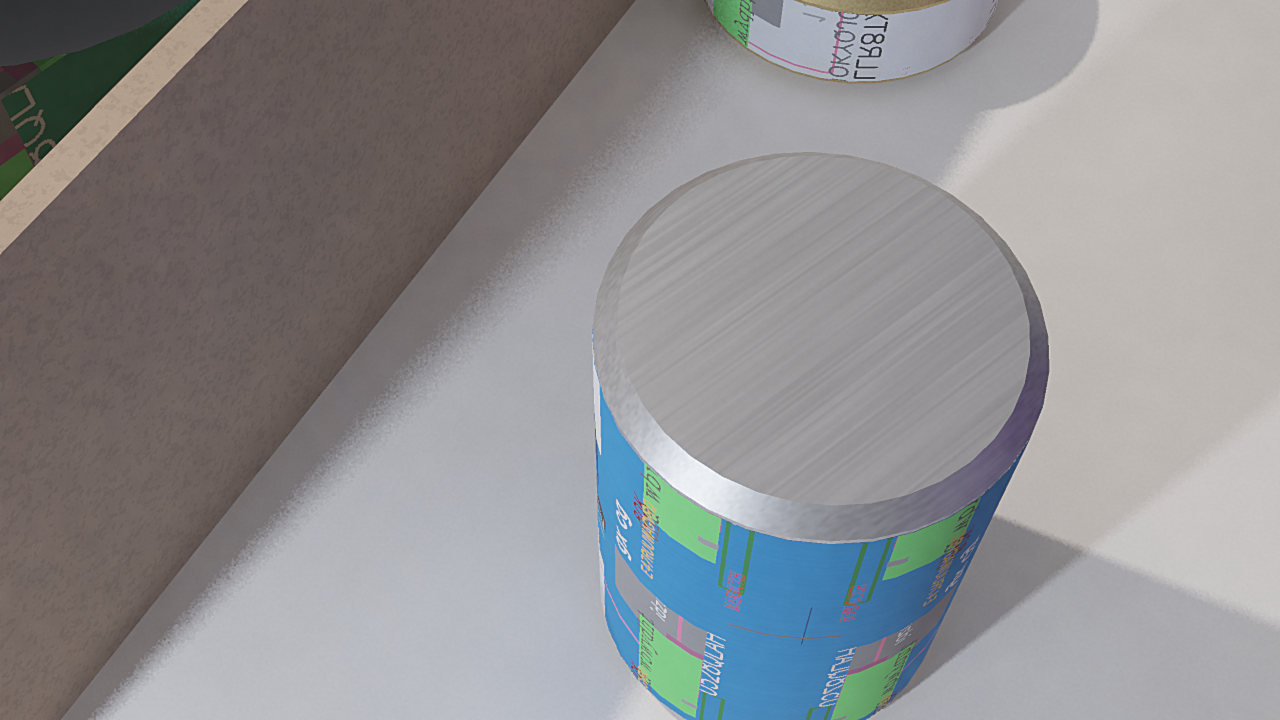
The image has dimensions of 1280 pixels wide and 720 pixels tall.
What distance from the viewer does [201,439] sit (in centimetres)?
32.5

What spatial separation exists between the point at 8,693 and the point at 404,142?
0.461ft

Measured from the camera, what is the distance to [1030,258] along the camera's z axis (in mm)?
389

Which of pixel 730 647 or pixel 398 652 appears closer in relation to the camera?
pixel 730 647

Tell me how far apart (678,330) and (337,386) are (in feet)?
0.472

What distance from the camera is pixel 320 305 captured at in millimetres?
346

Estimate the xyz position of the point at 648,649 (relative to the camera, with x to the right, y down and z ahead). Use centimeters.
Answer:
(0.2, 5.7, 30.6)

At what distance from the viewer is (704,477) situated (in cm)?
23.5

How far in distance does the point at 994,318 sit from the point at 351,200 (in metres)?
0.150

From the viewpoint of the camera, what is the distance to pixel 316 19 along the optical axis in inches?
11.48

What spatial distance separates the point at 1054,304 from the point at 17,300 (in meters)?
0.241

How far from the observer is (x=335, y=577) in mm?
343

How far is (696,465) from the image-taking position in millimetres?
236

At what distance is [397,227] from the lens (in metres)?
0.363

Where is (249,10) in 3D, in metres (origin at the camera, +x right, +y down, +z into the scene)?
(-0.068, -0.061, 0.271)

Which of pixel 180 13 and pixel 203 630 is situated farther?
pixel 180 13

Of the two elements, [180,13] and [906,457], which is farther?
[180,13]
